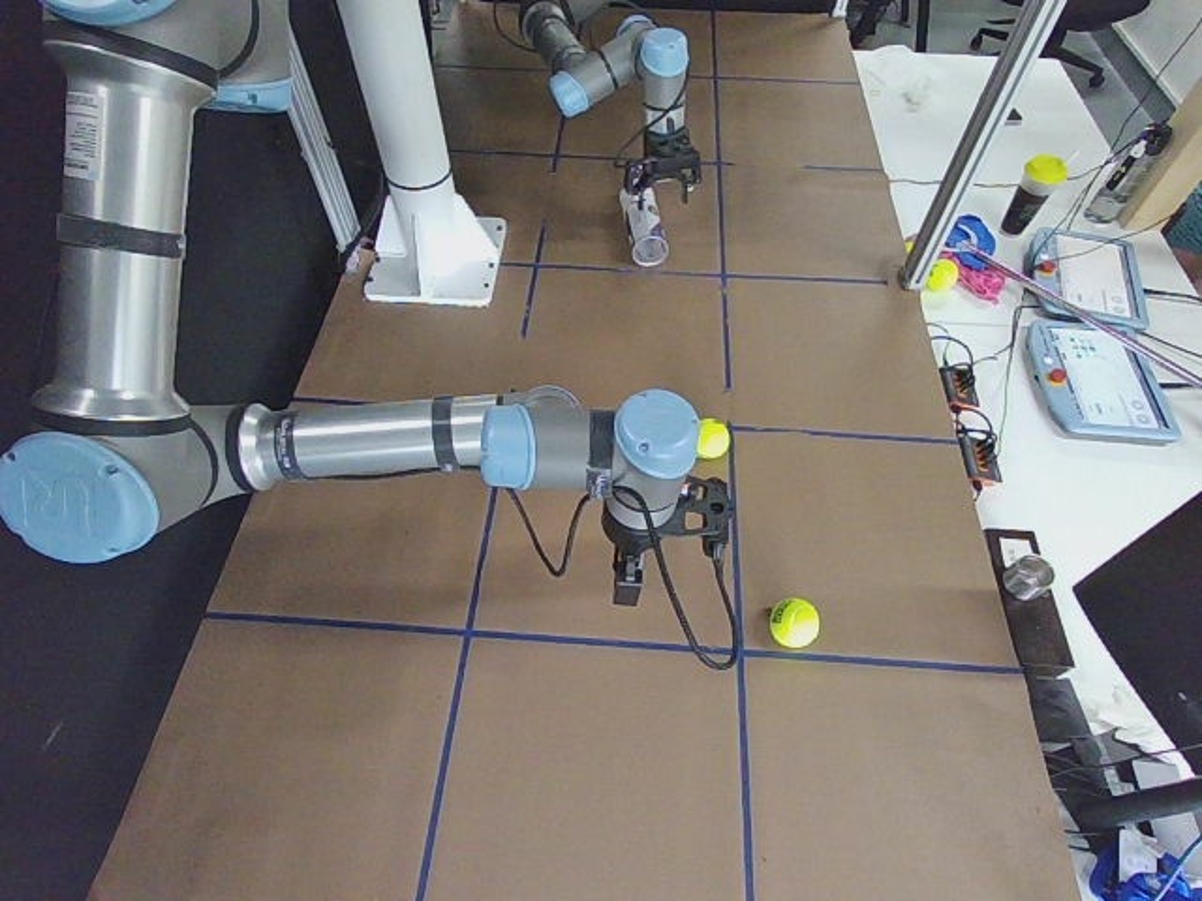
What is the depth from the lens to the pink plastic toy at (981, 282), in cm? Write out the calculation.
Real size ≈ 10.5 cm
Edges: (960, 271), (1002, 292)
Size in the image = √((1002 − 960)² + (292 − 271)²) = 47 px
Focal length ≈ 690 px
Distance from the camera = focal length × real size / size in the image = 690 × 10.5 / 47 = 154.1 cm
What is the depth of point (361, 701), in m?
0.97
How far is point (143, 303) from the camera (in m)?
0.57
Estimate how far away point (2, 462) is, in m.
0.55
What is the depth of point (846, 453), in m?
1.21
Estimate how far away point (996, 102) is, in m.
1.11
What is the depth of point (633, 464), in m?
0.61
